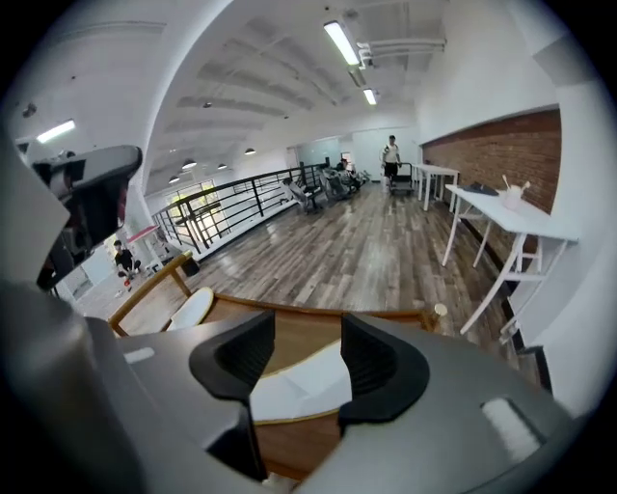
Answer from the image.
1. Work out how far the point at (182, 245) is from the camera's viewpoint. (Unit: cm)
258.1 centimeters
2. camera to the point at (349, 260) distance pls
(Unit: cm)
150.2 centimeters
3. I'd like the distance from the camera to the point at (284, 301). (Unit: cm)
116.1 centimeters
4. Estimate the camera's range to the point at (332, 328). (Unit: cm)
26.2 centimeters
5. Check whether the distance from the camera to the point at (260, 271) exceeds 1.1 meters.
yep
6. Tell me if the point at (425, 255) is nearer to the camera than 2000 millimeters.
yep
